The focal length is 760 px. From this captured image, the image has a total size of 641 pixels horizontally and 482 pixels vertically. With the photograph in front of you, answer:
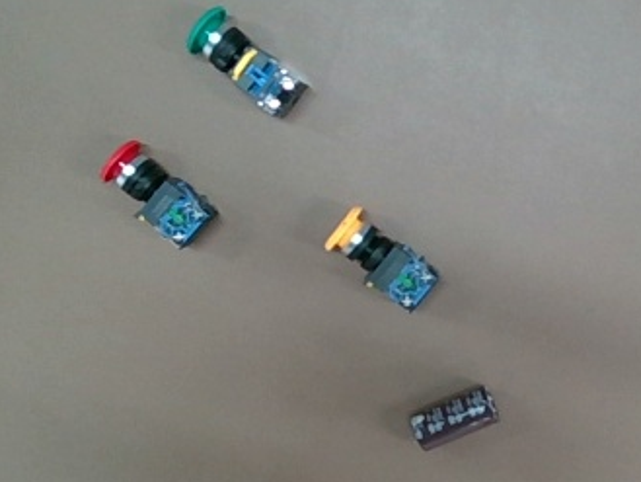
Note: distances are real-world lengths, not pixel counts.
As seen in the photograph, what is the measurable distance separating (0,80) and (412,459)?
1.364 ft

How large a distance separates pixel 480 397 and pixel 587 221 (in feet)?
0.49

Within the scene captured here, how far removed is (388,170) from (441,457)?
0.23m

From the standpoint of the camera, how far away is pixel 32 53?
0.59 metres

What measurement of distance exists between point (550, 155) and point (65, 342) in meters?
0.40

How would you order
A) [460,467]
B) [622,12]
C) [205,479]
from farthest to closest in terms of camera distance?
[205,479]
[460,467]
[622,12]

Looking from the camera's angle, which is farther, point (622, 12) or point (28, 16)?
point (28, 16)

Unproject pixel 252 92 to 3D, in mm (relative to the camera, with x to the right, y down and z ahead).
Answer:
(-44, -100, 533)

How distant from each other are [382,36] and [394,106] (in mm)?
48

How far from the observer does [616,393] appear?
21.35 inches

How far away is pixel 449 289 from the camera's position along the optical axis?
1.822 ft

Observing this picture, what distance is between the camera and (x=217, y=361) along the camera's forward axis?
59.5 centimetres

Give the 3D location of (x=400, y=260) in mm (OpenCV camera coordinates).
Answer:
(57, 14, 534)

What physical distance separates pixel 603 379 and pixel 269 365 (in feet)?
0.84

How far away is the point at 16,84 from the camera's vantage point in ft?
1.94

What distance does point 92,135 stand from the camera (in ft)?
1.93

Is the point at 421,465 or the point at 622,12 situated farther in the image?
the point at 421,465

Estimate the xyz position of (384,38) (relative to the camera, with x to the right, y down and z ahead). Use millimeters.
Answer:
(46, -141, 541)

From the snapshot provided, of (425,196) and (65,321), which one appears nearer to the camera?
(425,196)

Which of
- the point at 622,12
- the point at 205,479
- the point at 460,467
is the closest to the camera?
the point at 622,12

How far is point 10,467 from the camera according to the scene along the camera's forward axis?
63.8 cm

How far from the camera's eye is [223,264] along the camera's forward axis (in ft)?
1.91

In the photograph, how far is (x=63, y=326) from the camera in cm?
61.2
